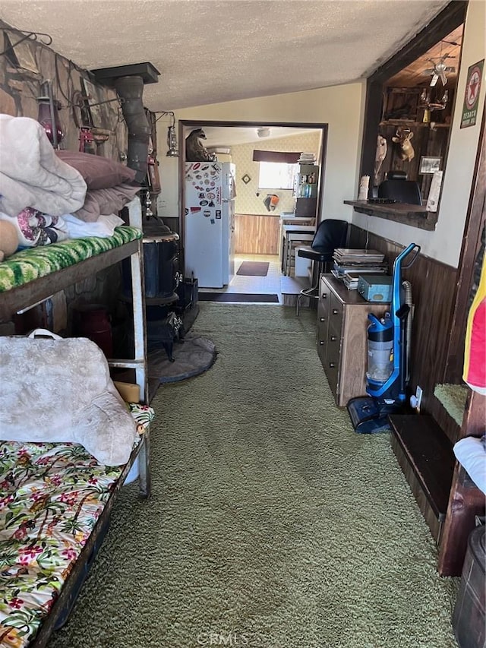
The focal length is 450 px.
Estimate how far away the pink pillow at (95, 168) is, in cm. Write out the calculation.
Endpoints: (57, 155), (135, 171)
Real span ≈ 27.1 cm
Apparent span = √((135 - 57)² + (171 - 155)²) = 80 px
Depth = focal length × real span / apparent span = 450 × 27.1 / 80 = 152.4 cm
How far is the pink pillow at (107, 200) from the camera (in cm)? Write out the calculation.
Endpoints: (74, 213), (139, 188)
Real span ≈ 24.5 cm
Apparent span = √((139 - 74)² + (213 - 188)²) = 70 px
Depth = focal length × real span / apparent span = 450 × 24.5 / 70 = 157.5 cm
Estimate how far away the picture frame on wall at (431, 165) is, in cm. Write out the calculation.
Endpoints: (419, 165), (441, 165)
Real span ≈ 20.1 cm
Apparent span = 441 - 419 = 22 px
Depth = focal length × real span / apparent span = 450 × 20.1 / 22 = 411.1 cm
